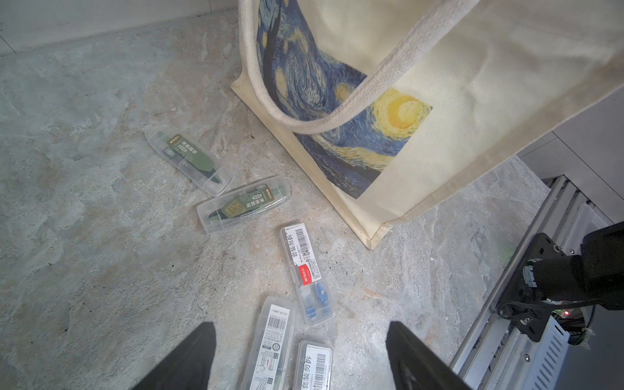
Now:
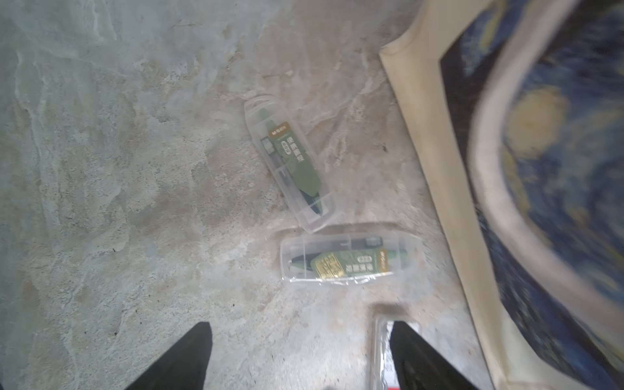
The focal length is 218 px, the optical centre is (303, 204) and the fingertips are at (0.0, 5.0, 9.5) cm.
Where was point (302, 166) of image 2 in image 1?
[197, 155]
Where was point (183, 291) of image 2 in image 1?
[125, 272]
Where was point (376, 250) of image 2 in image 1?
[263, 189]
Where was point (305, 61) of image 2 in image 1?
[183, 101]
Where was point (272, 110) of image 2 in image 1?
[166, 130]
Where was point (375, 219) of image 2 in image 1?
[260, 177]
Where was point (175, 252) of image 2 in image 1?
[111, 246]
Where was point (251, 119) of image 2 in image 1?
[152, 139]
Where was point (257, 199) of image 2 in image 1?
[171, 189]
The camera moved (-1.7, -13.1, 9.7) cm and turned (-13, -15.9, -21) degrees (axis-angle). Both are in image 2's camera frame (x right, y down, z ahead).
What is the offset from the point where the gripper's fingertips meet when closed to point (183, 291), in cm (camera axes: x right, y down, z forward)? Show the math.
Match in image 1: (125, 272)
Lens distortion: small
Without the rotation = (125, 272) rotated by (13, 15.9, 21) degrees = (208, 169)
Parallax in y = 169 − 291 = -122 px
Pixels from centre = 169 − 204 = -35 px
Depth = (focal length × move down − pixels from centre × move ahead) ÷ parallax = (218 × (-13.1) − (-35) × 9.7) ÷ (-122) = (-2855.8 − (-339.5)) ÷ (-122) = -2516.3 ÷ (-122) = 20.6 cm
Right of the camera ≈ -11.3 cm
Down from the camera ≈ 7.7 cm
Offset = (right, down, depth) − fingertips = (-11.3, 7.7, 20.6) − (0.0, 5.0, 9.5) = (-11.3, 2.7, 11.1) cm
Between the fingers? no
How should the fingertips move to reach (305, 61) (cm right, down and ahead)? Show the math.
Match in image 1: (183, 101)
Lens distortion: small
Without the rotation = (183, 101) rotated by (13, 15.9, 21) degrees = (295, 16)
Parallax in y = 16 − 61 = -45 px
Pixels from centre = 16 − 204 = -188 px
Depth = (focal length × move down − pixels from centre × move ahead) ÷ parallax = (218 × (-13.1) − (-188) × 9.7) ÷ (-45) = (-2855.8 − (-1823.6)) ÷ (-45) = -1032.2 ÷ (-45) = 22.9 cm
Right of the camera ≈ 0.3 cm
Down from the camera ≈ -14.1 cm
Offset = (right, down, depth) − fingertips = (0.3, -14.1, 22.9) − (0.0, 5.0, 9.5) = (0.3, -19.1, 13.4) cm
Between the fingers? no
